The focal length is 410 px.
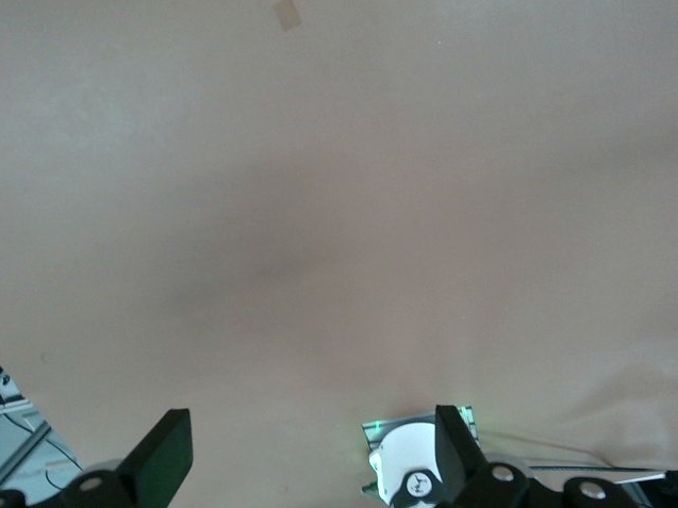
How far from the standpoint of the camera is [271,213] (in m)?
0.58

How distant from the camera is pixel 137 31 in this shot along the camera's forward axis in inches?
19.23

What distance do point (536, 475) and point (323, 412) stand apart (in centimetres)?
42.5

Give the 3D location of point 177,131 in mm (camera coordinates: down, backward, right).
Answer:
(-159, -536, -210)

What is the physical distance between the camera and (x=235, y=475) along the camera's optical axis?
81.4cm

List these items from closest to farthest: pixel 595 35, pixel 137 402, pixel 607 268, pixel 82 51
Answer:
1. pixel 595 35
2. pixel 82 51
3. pixel 607 268
4. pixel 137 402

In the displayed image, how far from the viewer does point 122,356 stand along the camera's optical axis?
0.70 meters

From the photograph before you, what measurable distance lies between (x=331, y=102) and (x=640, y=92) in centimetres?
36.7

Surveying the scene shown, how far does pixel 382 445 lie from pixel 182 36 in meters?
0.70

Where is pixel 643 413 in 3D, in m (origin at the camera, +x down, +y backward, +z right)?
(0.272, -0.689, 0.518)

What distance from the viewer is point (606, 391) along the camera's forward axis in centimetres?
67.4

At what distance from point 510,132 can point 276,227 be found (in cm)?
33.1

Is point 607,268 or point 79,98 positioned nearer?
point 79,98

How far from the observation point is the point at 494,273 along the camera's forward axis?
595 mm

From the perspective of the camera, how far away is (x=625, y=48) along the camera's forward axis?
0.47 m

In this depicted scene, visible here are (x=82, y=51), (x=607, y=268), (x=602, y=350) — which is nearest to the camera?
(x=82, y=51)

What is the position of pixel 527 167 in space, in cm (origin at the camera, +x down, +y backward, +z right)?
(-11.1, -52.9, 24.3)

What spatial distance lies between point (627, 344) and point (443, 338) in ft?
0.94

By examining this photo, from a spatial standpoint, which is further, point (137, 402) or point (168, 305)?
point (137, 402)

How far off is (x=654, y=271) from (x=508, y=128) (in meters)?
0.31

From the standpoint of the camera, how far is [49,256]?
625 millimetres

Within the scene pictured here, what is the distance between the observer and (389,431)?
740 mm

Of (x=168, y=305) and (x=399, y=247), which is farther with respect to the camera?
(x=168, y=305)
